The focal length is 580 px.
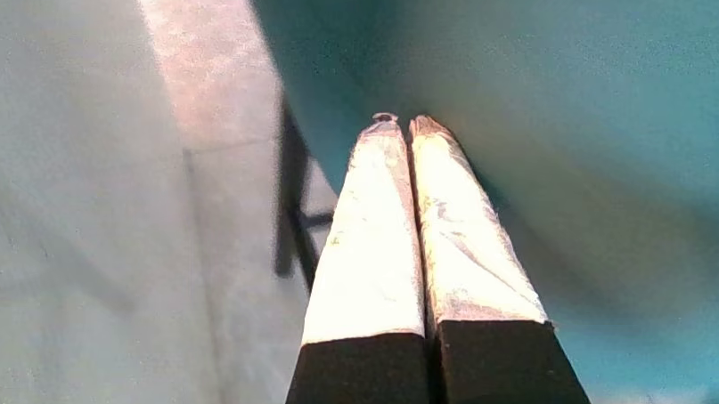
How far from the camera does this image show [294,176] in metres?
0.615

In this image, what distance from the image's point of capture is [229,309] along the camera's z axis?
802 millimetres

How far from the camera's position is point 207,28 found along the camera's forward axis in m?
1.150

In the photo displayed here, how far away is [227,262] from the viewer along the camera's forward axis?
84.5 centimetres
